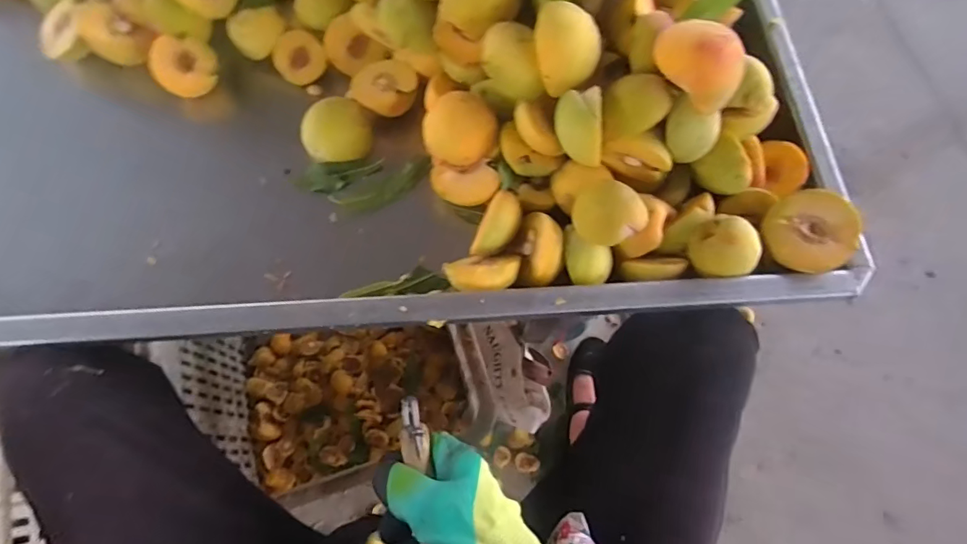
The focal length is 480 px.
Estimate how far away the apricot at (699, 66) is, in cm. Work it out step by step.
Edge pixels: (653, 57), (745, 57)
Actual size ≈ 6.9 cm
Apparent size = 745 − 653 = 92 px
Depth = focal length × actual size ÷ apparent size = 480 × 6.9 ÷ 92 = 36.0 cm
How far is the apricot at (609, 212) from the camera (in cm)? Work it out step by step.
Edge pixels: (571, 212), (648, 212)
Actual size ≈ 6.4 cm
Apparent size = 648 − 571 = 77 px
Depth = focal length × actual size ÷ apparent size = 480 × 6.4 ÷ 77 = 39.9 cm
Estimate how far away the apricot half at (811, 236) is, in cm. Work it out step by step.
Edge pixels: (760, 231), (862, 231)
Actual size ≈ 8.6 cm
Apparent size = 862 − 760 = 102 px
Depth = focal length × actual size ÷ apparent size = 480 × 8.6 ÷ 102 = 40.5 cm
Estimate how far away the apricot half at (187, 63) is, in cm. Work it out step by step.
Edge pixels: (147, 66), (218, 66)
Actual size ≈ 7.1 cm
Apparent size = 218 − 147 = 71 px
Depth = focal length × actual size ÷ apparent size = 480 × 7.1 ÷ 71 = 48.0 cm
